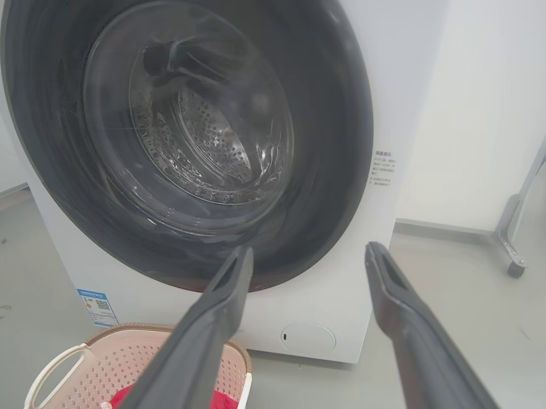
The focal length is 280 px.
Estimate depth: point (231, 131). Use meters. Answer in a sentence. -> Along the camera's viewing axis, point (231, 131) is 0.432 meters out.
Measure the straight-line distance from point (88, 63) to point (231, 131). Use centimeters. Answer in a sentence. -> The distance separating point (88, 63) and point (231, 131) is roughly 18.6 centimeters.
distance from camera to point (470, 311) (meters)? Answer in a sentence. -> The z-distance from the camera to point (470, 311) is 0.617 meters.
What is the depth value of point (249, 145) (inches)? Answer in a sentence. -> Along the camera's viewing axis, point (249, 145) is 17.0 inches out.
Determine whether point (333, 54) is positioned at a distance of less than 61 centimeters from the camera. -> yes
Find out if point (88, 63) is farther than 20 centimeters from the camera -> yes
